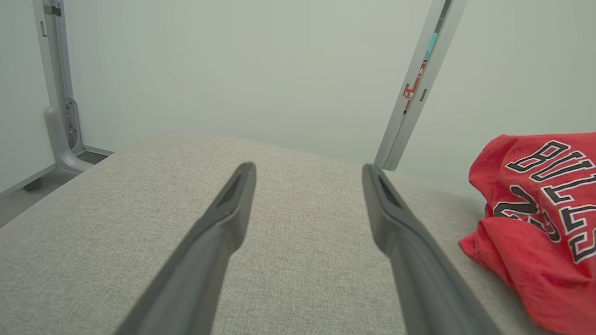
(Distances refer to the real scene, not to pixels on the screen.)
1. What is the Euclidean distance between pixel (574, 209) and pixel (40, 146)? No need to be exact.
Approx. 1.07 meters.
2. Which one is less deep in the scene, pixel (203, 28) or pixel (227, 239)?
Pixel (227, 239).
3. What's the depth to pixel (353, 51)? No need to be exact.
Approx. 0.69 meters.
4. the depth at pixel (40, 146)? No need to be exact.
Approx. 0.70 meters.
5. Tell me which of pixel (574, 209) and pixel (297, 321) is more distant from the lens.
Pixel (574, 209).
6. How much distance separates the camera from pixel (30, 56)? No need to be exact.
Approx. 0.61 meters.
